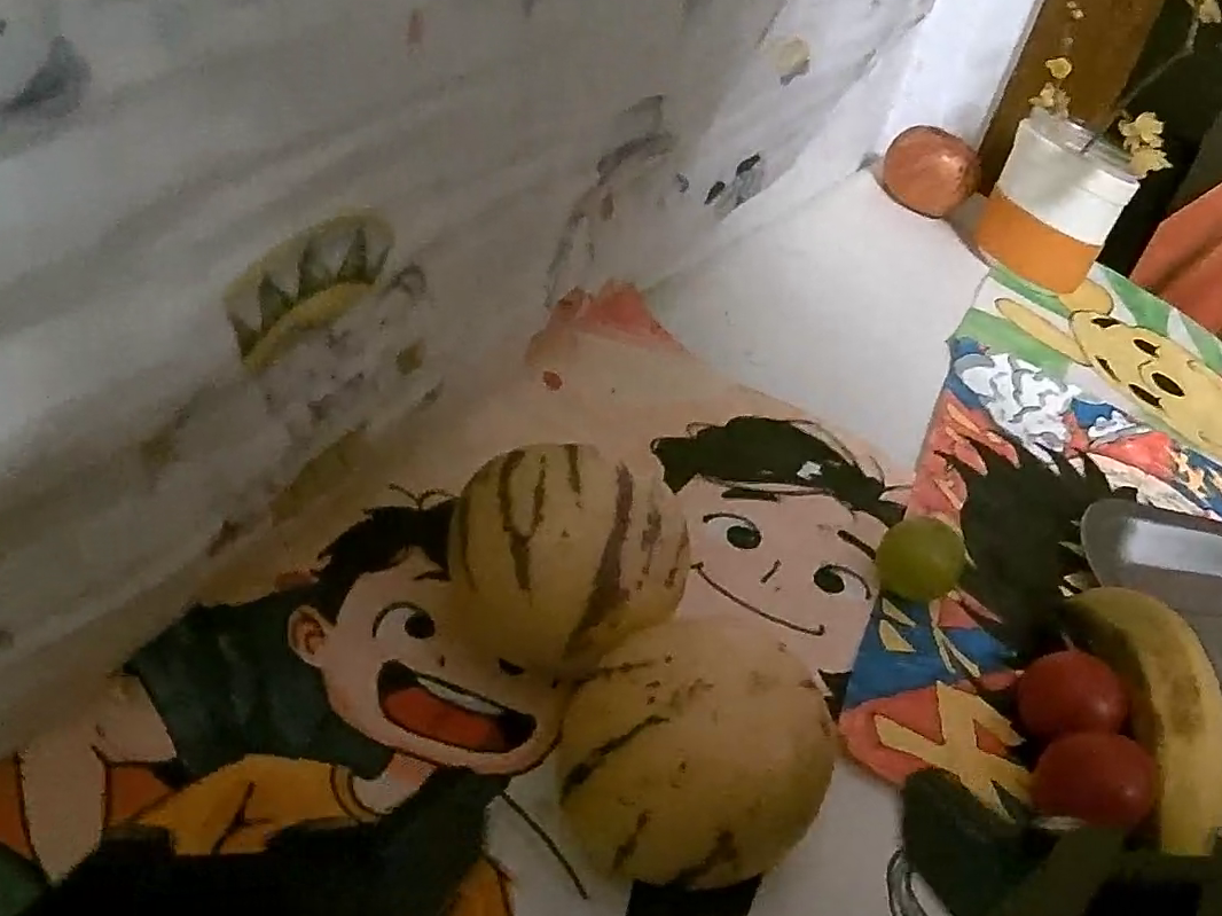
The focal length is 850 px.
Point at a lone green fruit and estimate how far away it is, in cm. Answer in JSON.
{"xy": [922, 556], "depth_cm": 23.8}
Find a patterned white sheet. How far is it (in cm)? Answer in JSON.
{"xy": [228, 126], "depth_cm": 8.8}
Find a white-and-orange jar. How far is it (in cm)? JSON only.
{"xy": [1059, 206], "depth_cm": 44.3}
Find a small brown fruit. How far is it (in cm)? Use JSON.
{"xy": [933, 172], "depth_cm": 49.1}
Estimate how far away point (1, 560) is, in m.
0.088
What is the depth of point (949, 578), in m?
0.241
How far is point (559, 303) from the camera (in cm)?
22.1
